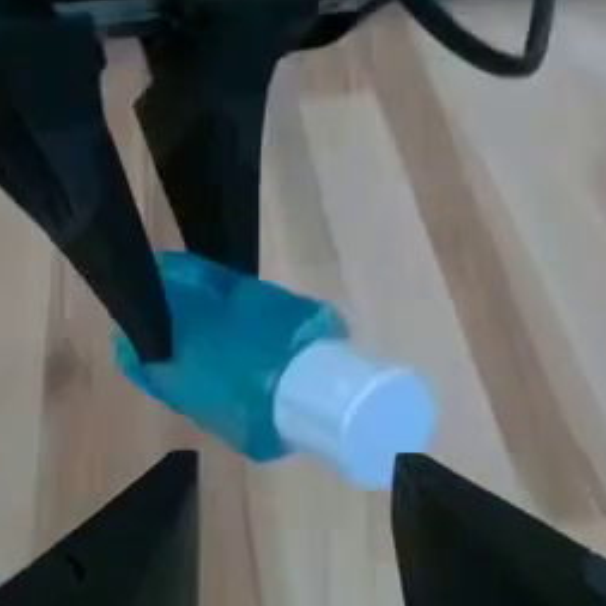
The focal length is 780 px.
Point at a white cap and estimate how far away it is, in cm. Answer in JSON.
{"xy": [353, 403], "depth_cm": 13.5}
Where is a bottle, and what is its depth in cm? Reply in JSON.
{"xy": [267, 379], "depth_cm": 15.1}
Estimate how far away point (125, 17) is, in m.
0.185
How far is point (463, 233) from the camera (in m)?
0.364
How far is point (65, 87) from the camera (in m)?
0.158
